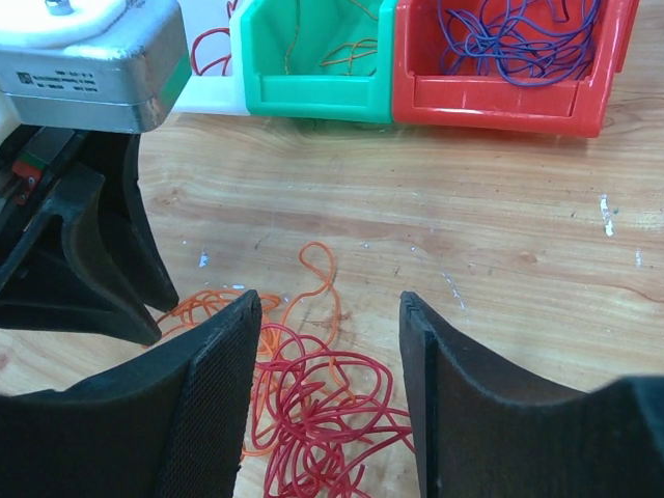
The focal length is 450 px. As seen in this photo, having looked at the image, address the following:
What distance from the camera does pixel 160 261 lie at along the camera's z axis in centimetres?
23.9

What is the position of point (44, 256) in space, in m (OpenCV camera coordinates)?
(-0.114, 0.003, 0.179)

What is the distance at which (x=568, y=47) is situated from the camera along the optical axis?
275 mm

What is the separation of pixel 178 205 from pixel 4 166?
0.711 feet

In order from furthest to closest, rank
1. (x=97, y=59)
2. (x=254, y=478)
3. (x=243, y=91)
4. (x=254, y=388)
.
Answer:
(x=243, y=91)
(x=254, y=388)
(x=254, y=478)
(x=97, y=59)

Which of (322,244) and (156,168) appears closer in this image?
(322,244)

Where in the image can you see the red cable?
(328, 415)

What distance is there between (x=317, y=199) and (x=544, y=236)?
0.483 ft

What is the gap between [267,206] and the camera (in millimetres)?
324

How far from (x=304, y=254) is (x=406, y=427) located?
124mm

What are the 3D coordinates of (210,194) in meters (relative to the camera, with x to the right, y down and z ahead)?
(-0.095, -0.043, 0.354)

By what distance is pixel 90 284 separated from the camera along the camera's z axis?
18.3 cm

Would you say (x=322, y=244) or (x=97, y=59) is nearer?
(x=97, y=59)

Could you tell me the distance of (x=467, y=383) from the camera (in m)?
0.073

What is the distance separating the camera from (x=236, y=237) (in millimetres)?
319

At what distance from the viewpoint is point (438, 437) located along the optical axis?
3.17 inches

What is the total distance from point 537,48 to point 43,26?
0.919ft

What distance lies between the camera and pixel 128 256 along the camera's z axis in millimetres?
226
